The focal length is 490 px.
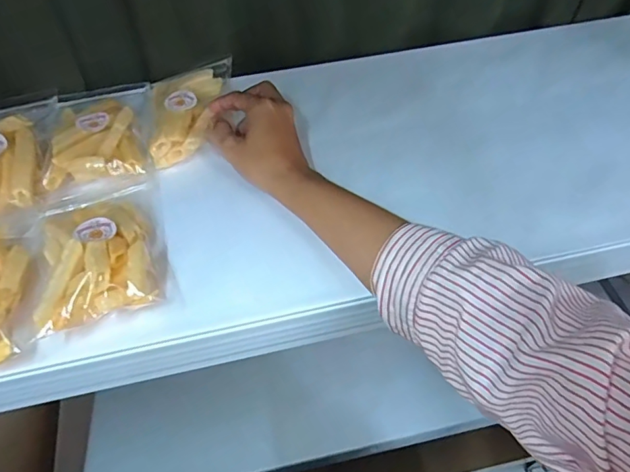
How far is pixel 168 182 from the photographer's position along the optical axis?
0.437 m

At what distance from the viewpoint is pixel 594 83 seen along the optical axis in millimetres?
497

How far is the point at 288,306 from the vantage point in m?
0.372

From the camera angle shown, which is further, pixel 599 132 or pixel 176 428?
pixel 176 428

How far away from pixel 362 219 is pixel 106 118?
25.7cm

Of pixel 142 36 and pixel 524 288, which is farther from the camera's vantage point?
pixel 142 36

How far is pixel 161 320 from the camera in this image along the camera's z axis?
36.1cm

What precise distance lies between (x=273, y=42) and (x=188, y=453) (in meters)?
0.607

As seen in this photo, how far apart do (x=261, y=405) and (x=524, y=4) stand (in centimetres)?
67.4

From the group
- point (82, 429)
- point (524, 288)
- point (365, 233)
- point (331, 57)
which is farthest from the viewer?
point (82, 429)

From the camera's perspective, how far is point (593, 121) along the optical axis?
47.0cm

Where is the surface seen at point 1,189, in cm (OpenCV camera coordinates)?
(-26.2, -3.9, 40.9)

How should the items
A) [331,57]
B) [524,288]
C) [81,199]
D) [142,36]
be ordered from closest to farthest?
[524,288] < [81,199] < [142,36] < [331,57]

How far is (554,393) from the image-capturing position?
263 millimetres

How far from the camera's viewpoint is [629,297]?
0.804 meters

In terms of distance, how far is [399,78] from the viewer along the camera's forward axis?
528mm

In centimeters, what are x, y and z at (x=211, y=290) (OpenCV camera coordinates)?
(-8.2, 4.3, 38.7)

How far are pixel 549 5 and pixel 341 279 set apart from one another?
421mm

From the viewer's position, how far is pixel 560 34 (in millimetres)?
544

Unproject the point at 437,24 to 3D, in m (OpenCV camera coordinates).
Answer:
(0.135, -0.234, 0.540)

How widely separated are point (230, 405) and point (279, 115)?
554 mm

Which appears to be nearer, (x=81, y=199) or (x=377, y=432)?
(x=81, y=199)

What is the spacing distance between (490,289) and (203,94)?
0.339 meters
